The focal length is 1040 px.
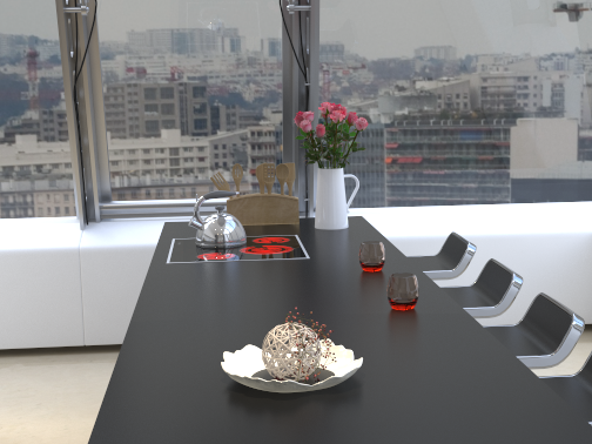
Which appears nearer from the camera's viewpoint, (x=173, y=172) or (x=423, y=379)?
(x=423, y=379)

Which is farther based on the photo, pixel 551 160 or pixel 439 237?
pixel 551 160

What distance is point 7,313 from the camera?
6.02 meters

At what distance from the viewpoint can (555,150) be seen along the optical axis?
6555 millimetres

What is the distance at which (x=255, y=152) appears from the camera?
6407mm

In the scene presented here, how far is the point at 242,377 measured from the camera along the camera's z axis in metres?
2.36

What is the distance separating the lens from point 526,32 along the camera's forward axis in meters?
6.23

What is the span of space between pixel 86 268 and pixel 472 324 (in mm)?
3503

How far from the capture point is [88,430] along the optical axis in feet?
15.6

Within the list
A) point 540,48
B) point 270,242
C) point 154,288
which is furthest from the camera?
point 540,48

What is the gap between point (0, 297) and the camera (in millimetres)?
6004

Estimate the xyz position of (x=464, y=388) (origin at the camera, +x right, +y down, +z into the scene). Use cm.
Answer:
(38, 38, 235)

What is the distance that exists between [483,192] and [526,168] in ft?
1.02

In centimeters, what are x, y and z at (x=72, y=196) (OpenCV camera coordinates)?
(-136, -15, 643)

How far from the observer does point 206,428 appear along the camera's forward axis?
83.9 inches

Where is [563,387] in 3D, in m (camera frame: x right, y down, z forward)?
(0.71, 0.44, 2.72)

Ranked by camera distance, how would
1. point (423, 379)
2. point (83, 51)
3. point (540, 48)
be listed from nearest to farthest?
point (423, 379) < point (83, 51) < point (540, 48)

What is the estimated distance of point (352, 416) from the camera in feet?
7.14

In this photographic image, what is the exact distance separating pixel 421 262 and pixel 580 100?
2.36m

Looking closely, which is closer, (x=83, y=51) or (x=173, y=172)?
(x=83, y=51)

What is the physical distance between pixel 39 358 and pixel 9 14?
1.96m

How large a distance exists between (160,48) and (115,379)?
388cm

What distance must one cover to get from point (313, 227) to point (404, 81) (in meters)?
1.66
